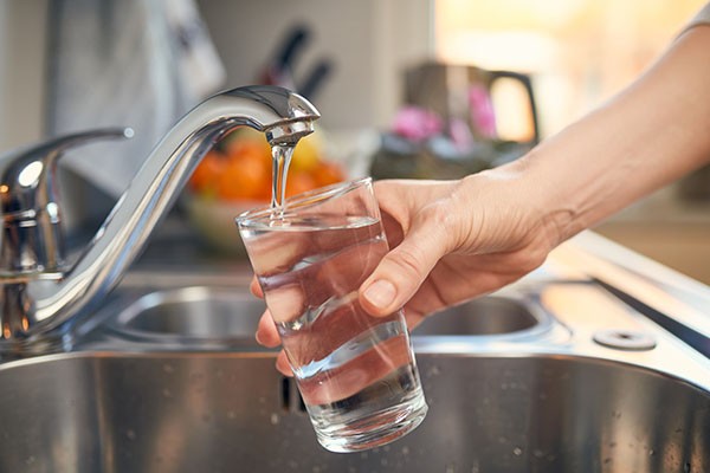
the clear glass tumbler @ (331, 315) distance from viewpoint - 61.0 cm
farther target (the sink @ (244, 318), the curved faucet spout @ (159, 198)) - The sink
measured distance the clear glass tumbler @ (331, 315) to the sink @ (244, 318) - 34.1 cm
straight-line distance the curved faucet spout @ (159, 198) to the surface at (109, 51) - 37.4 cm
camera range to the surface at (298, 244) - 60.4 cm
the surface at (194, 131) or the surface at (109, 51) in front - The surface at (194, 131)
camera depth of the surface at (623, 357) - 72.6 cm
